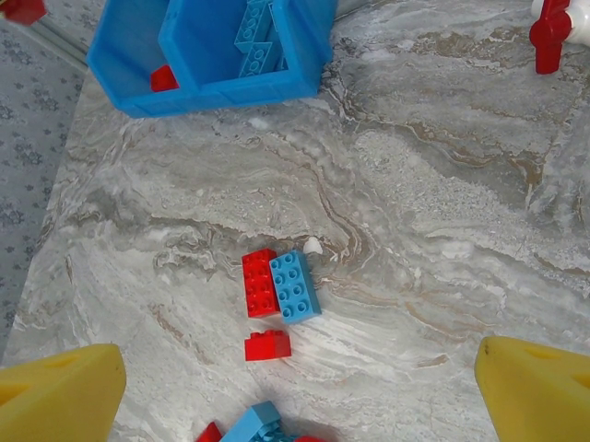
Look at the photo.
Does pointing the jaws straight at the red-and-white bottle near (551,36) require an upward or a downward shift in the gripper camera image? Up.
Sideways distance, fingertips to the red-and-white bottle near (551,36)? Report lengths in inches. Right: 7.7 inches.
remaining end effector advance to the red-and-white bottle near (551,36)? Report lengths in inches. 9.3 inches.
